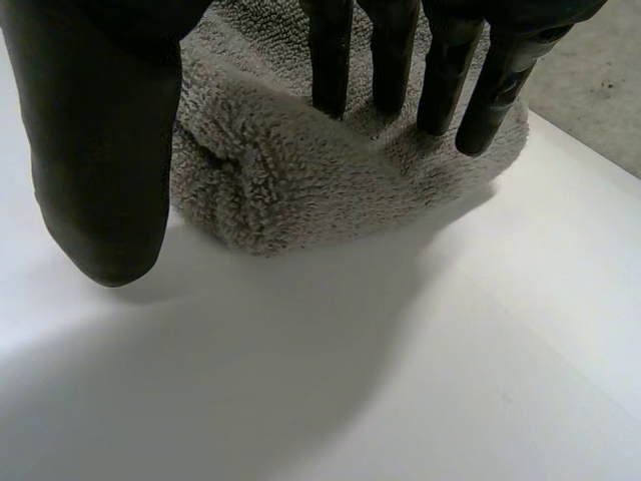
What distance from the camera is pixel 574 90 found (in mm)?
573

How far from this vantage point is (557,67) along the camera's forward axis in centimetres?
57.8

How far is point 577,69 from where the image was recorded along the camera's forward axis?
1.849 feet

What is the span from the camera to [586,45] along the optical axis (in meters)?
0.550

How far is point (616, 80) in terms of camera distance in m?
0.540

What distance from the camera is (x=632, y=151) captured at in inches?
21.69
